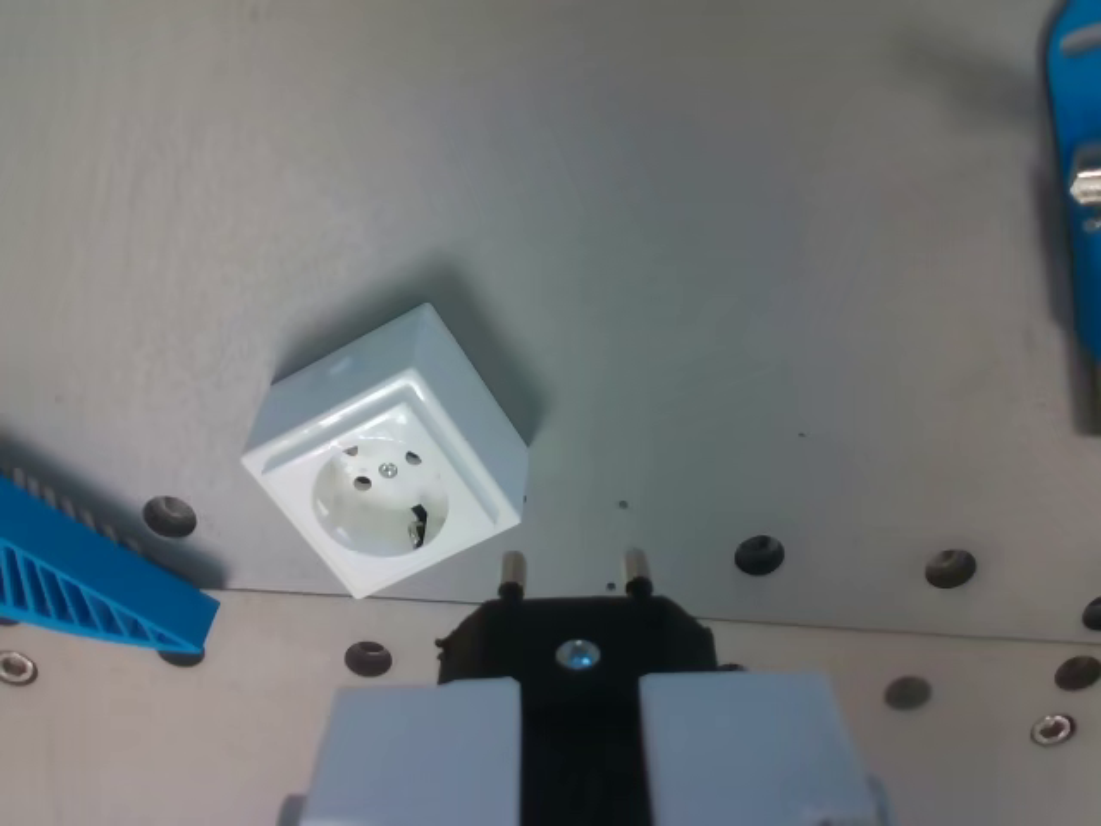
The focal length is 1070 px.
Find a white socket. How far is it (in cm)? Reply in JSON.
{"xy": [384, 448], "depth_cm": 31.6}
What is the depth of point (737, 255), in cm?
32.2
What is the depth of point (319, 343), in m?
0.335
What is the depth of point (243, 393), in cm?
34.3
